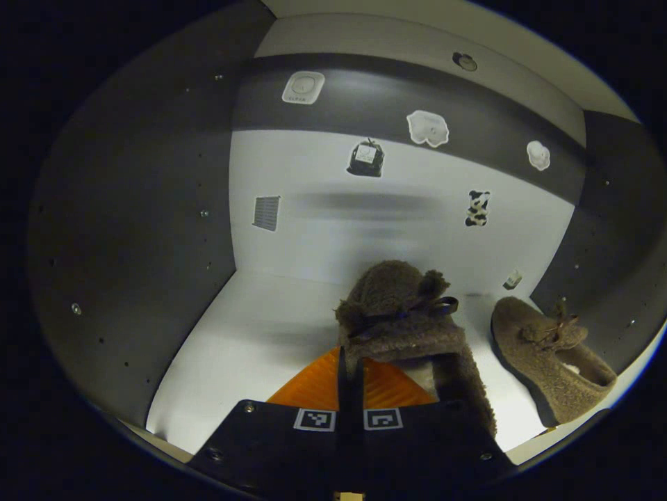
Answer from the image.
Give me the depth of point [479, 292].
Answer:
The estimated depth of point [479, 292] from the camera is 0.294m.
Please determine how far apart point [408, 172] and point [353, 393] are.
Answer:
Taking depth into account, point [408, 172] and point [353, 393] are 0.226m apart.
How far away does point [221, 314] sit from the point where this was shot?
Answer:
In this image, the depth of point [221, 314] is roughly 0.213m.
